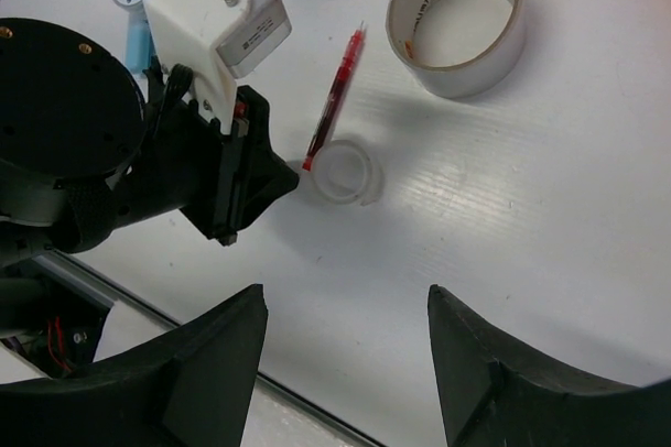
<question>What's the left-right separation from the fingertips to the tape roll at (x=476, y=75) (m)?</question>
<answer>0.077 m to the right</answer>
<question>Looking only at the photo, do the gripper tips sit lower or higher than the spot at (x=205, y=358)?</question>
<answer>higher</answer>
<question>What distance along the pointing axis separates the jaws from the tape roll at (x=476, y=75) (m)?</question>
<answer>0.174 m</answer>
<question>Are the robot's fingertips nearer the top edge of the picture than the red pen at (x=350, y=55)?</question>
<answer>no</answer>
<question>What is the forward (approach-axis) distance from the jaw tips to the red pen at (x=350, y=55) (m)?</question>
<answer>0.245 m</answer>
